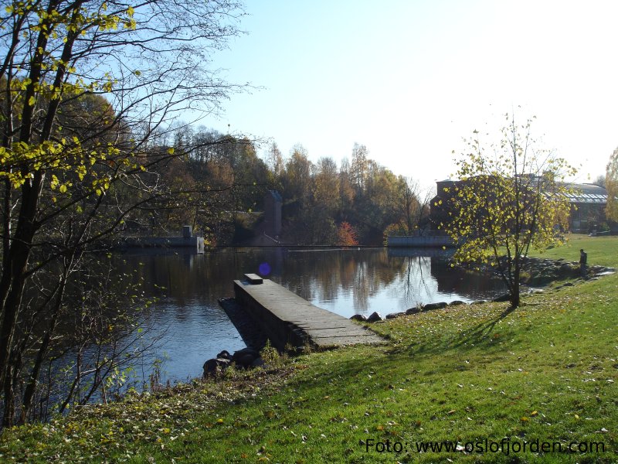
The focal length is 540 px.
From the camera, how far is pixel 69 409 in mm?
10445

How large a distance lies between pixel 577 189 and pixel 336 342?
871 cm

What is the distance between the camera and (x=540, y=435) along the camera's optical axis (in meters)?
5.43

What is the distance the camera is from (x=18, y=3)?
545 centimetres

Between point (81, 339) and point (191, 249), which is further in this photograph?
point (191, 249)

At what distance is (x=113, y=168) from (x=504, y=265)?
100ft

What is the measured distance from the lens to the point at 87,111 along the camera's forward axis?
857cm

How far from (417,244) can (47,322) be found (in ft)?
167

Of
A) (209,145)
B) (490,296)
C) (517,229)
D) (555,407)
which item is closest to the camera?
(555,407)

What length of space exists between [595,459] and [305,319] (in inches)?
501

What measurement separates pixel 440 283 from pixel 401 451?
1107 inches

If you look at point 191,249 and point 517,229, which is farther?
point 191,249

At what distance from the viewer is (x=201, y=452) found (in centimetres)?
628

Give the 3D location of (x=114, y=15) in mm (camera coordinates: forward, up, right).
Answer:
(6711, 2708, -2428)

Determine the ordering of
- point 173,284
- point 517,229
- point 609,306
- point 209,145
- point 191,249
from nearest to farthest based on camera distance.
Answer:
point 209,145
point 609,306
point 517,229
point 173,284
point 191,249

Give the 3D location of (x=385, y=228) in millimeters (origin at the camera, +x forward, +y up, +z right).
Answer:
(79000, 511, 11192)

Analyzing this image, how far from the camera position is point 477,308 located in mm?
18047

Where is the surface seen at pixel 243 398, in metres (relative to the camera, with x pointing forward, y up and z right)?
(8.91, -2.76, -1.08)

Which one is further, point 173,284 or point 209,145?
point 173,284

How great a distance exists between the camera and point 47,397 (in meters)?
9.54

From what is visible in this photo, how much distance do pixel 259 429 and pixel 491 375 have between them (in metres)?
3.75

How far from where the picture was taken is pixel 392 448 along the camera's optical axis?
564 centimetres

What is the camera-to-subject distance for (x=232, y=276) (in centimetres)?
3653
